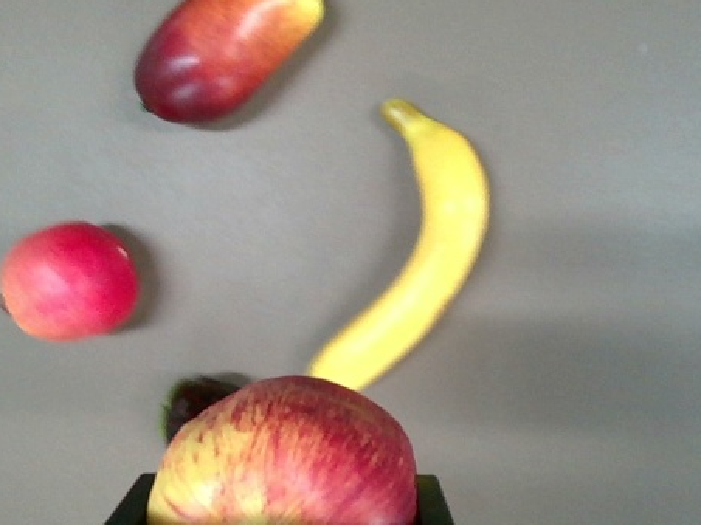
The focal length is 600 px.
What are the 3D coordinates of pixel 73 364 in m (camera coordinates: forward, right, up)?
(0.413, -0.196, -0.072)

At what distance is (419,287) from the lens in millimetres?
358

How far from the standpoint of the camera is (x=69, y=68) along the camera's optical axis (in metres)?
0.398

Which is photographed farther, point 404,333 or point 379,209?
point 379,209

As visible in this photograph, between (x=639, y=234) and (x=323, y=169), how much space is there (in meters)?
0.202

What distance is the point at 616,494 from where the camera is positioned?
0.393 meters

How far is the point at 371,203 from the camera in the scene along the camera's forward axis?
15.46 inches

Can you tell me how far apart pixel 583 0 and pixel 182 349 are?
33.8 centimetres

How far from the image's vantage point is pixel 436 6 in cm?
38.1

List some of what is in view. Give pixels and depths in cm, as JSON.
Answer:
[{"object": "apple", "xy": [283, 504], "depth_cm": 12.4}]

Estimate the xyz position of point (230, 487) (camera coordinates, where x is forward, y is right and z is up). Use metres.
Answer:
(0.125, -0.026, -0.048)

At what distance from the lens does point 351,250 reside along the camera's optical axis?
0.395 metres

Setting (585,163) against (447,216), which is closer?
(447,216)

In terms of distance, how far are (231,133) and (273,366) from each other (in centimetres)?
15.7

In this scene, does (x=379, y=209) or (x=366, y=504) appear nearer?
(x=366, y=504)

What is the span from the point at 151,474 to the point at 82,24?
348 mm

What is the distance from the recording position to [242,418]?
13.6 cm

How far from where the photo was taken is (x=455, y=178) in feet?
1.164
